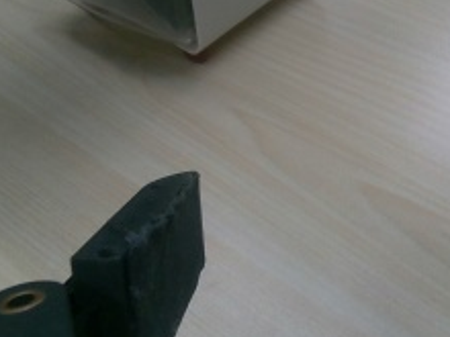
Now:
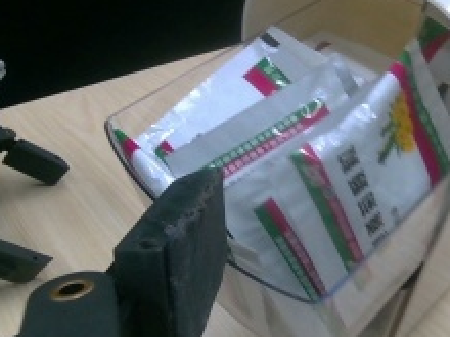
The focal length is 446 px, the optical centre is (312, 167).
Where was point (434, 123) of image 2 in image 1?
out of view
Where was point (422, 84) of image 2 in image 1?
out of view
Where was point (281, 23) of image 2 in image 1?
out of view
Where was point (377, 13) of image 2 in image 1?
out of view
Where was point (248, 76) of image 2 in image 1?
out of view
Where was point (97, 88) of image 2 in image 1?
out of view
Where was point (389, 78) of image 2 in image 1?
out of view
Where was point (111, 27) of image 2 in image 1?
out of view
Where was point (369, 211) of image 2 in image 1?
out of view
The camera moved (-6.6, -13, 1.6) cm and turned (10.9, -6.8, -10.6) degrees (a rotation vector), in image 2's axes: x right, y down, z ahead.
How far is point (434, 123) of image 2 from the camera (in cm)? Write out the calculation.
Same point in image 1: out of view, so can't triangulate
Depth ≈ 16.6 cm
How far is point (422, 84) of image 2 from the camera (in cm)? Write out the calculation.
Same point in image 1: out of view, so can't triangulate
Depth ≈ 16.2 cm
